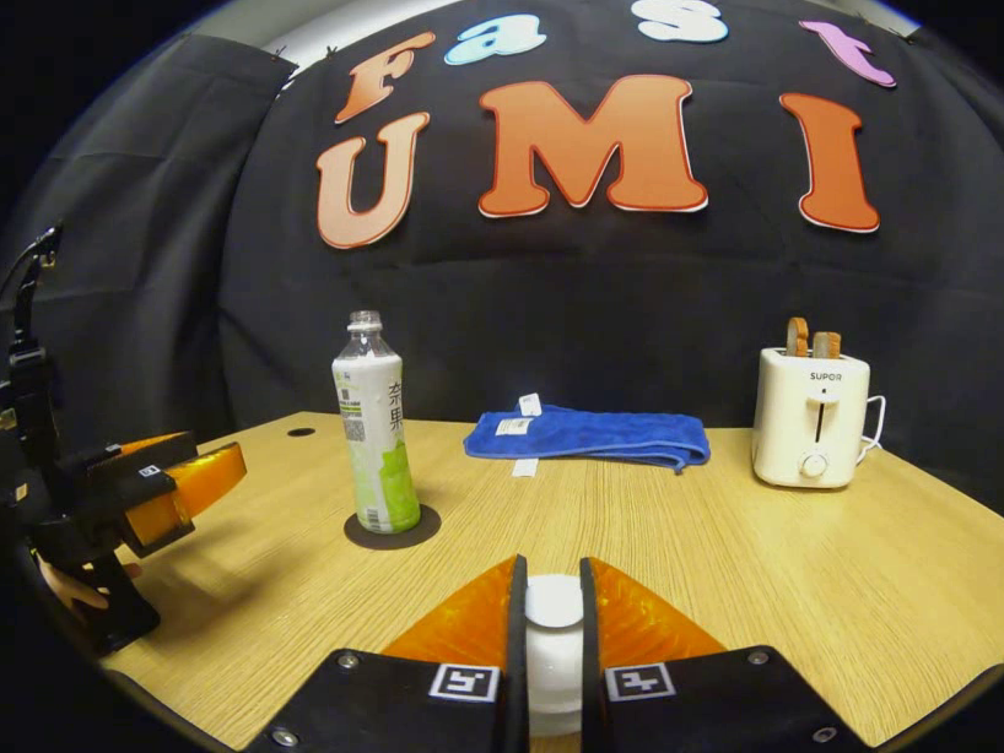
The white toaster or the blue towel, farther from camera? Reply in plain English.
The farther one is the blue towel.

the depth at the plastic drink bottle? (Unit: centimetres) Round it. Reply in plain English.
The camera is 27 cm from the plastic drink bottle.

